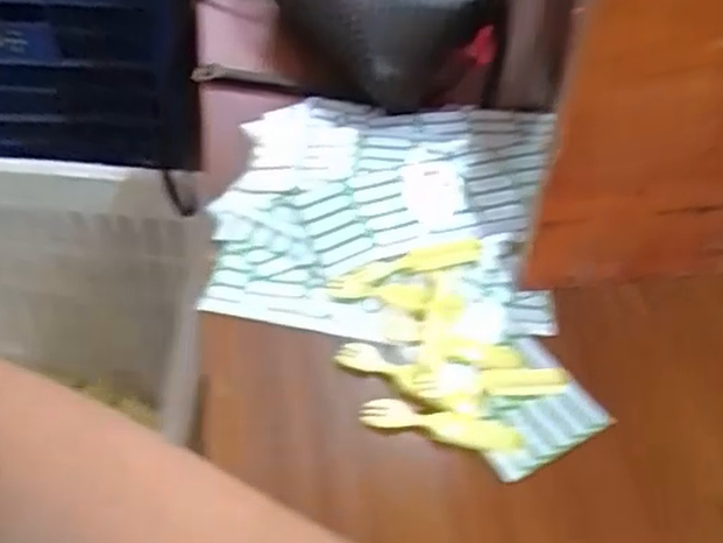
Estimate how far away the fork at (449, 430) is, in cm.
53.9
